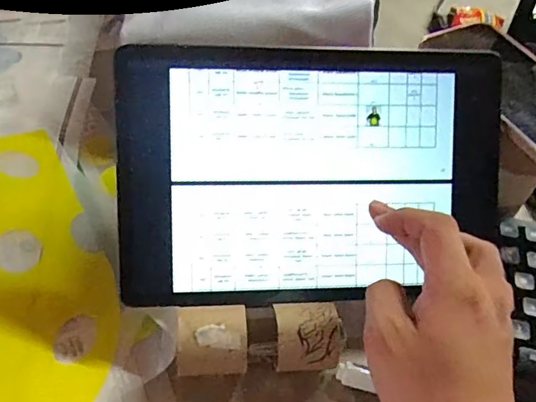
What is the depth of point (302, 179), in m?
0.320
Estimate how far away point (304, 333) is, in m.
0.307
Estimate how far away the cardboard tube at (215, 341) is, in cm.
31.9
